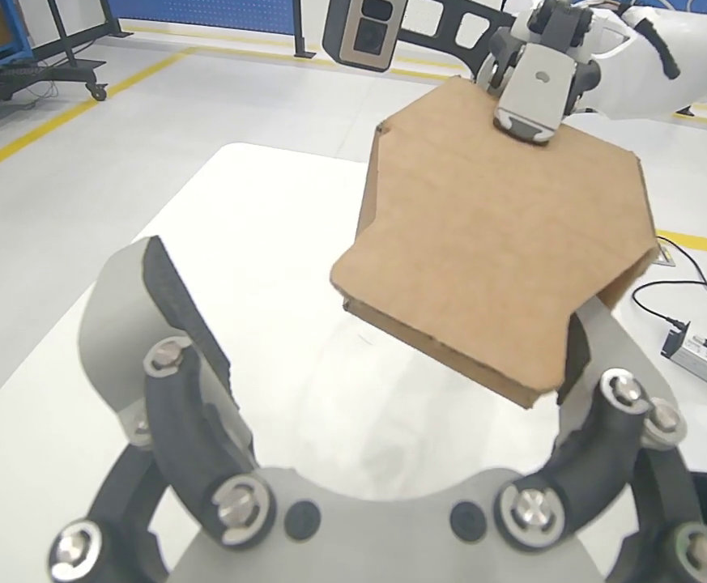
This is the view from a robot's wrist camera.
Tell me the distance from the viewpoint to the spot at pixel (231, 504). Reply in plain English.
The distance between the camera and the spot at pixel (231, 504) comes out to 6.5 cm.
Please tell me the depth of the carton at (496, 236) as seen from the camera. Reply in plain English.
Measured from the camera, the carton at (496, 236) is 8.7 cm away.
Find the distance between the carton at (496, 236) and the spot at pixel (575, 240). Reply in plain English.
The 3D distance between the carton at (496, 236) and the spot at pixel (575, 240) comes to 2.1 cm.
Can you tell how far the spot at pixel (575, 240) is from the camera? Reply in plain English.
The spot at pixel (575, 240) sits 8.9 cm from the camera.
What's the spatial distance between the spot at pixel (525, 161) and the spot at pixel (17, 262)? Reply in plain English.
Straight-line distance, the spot at pixel (525, 161) to the spot at pixel (17, 262): 164.3 cm.
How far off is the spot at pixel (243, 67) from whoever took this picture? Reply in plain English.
The range from the camera to the spot at pixel (243, 67) is 260.4 cm.
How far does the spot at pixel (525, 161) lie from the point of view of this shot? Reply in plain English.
The distance from the camera to the spot at pixel (525, 161) is 10.6 cm.
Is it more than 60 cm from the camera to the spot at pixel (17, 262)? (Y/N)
Y
